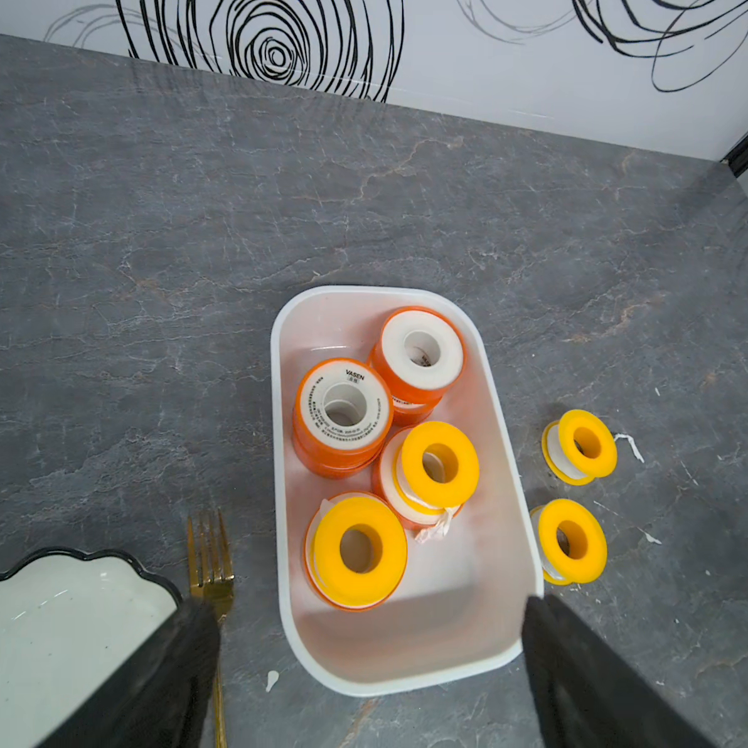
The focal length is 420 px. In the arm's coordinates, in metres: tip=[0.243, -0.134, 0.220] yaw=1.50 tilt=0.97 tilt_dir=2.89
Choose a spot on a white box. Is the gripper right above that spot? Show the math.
White box: pixel (422, 640)
Spot straight below the gripper: (298, 610)
Offset right in the image: about 0.091 m
Offset up in the image: about -0.018 m
Image right, in the arm's axes = (cos(yaw), sin(yaw)) = (cos(1.50), sin(1.50)) = (0.071, 0.997)
Image up, in the arm's axes = (-sin(yaw), cos(yaw)) = (-0.997, 0.071)
Move = offset right * image right + offset up * image up = 0.091 * (0.071, 0.997) + (-0.018) * (-0.997, 0.071) = (0.024, 0.089) m
Target = tip + move = (0.243, -0.134) + (0.024, 0.089) = (0.267, -0.045) m
Distance to move = sqrt(0.024^2 + 0.089^2) = 0.092 m
Lined up (within 0.02 m)? 0.092 >= 0.02, so no
